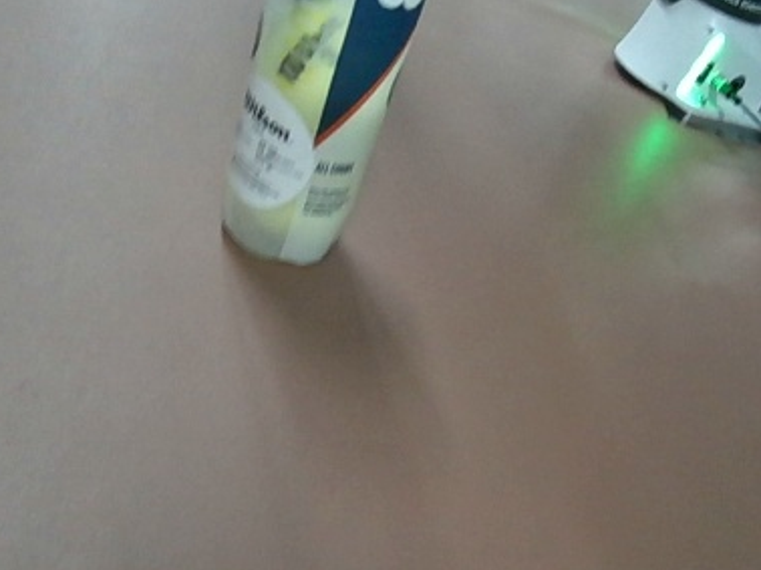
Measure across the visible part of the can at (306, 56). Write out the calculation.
Real size ≈ 6.8 cm
Endpoints: (259, 39), (391, 87)
Apparent size = √((391 − 259)² + (87 − 39)²) = 140 px
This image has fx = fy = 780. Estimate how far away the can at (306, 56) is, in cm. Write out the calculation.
Depth = focal length × real size ÷ apparent size = 780 × 6.8 ÷ 140 = 37.9 cm
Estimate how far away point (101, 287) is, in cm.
39.5
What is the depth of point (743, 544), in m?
0.450
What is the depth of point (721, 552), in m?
0.438
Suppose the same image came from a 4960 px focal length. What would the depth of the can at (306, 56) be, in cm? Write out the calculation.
Depth = focal length × real size ÷ apparent size = 4960 × 6.8 ÷ 140 = 240.9 cm
